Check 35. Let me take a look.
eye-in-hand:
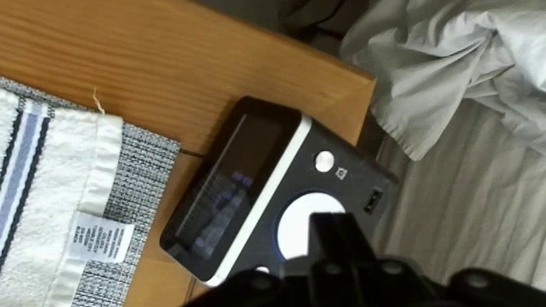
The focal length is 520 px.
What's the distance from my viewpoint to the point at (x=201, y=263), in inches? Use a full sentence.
The distance from the camera to the point at (x=201, y=263) comes out to 9.8 in.
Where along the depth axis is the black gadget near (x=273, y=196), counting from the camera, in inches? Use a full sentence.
In camera coordinates, the black gadget near (x=273, y=196) has a depth of 9.5 in.
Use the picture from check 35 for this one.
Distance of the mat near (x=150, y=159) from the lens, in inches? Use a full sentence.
The mat near (x=150, y=159) is at a depth of 11.1 in.
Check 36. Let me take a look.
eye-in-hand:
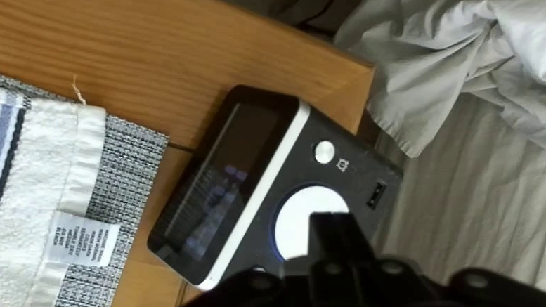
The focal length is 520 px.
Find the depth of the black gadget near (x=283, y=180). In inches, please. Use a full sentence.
The black gadget near (x=283, y=180) appears at a camera distance of 8.8 in.
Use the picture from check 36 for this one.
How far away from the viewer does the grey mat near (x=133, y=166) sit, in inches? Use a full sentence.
The grey mat near (x=133, y=166) has a depth from the camera of 10.3 in.
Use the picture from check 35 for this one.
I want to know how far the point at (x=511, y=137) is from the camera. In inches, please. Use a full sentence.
Along the camera's viewing axis, the point at (x=511, y=137) is 21.0 in out.
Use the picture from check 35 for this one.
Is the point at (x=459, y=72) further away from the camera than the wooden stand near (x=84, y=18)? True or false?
true
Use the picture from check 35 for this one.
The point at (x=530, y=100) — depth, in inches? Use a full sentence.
Relative to the camera, the point at (x=530, y=100) sits at a depth of 19.5 in.
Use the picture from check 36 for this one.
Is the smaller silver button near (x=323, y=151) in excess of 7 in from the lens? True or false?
true
